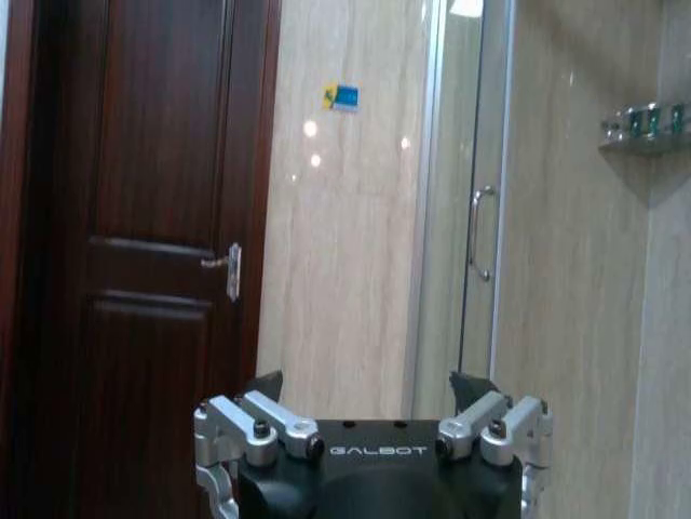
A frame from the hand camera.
Prompt: So how far away from us is pixel 56,454 in this picture? In m, please.
Response: 1.22 m.

Prompt: Estimate the true distance between pixel 185,321 and pixel 423,49. In m, please.
Response: 1.15 m.

Prompt: Looking at this photo, what's the depth of pixel 185,321? In m, please.
Response: 1.27 m.

Prompt: Roughly how far is pixel 294,337 from pixel 287,314 in the actual scene? In m, please.
Response: 0.07 m.

Prompt: I need to know which of pixel 617,98 and pixel 36,211 is farther from the camera.
Response: Pixel 617,98.

